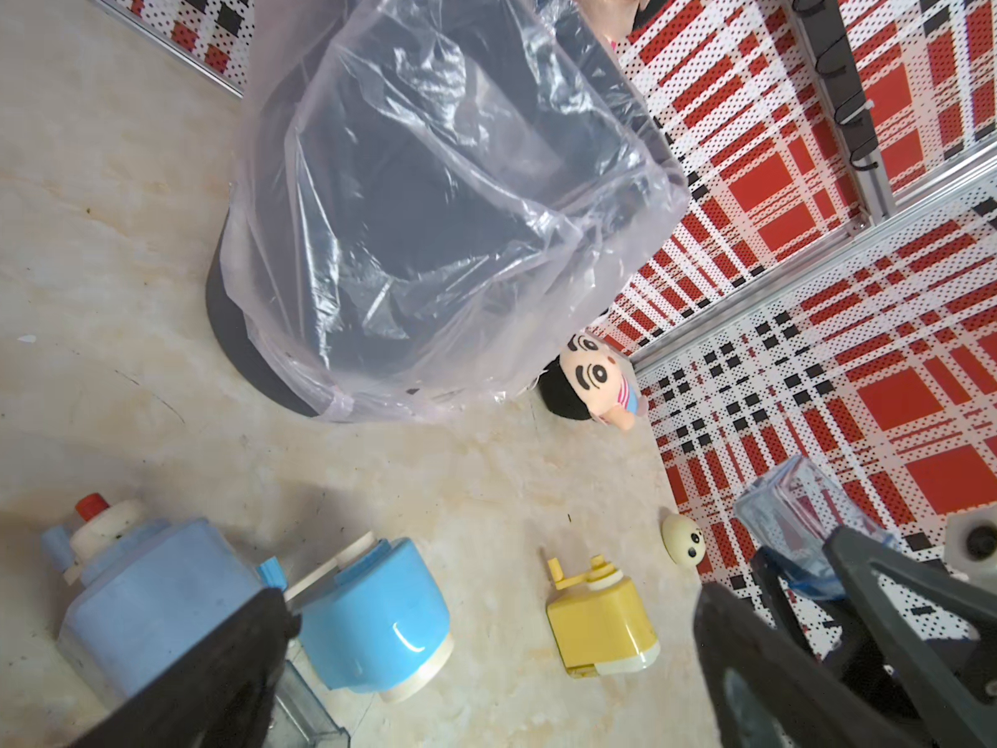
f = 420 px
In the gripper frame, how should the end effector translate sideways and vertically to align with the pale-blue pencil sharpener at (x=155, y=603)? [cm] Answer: 12.9 centimeters to the left, then 6.0 centimeters down
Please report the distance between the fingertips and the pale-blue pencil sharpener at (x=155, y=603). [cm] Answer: 14.9 centimeters
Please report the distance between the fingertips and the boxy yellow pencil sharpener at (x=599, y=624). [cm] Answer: 33.5 centimeters
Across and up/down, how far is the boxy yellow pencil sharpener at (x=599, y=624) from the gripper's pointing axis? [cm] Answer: 9.8 centimeters to the right, then 26.8 centimeters down
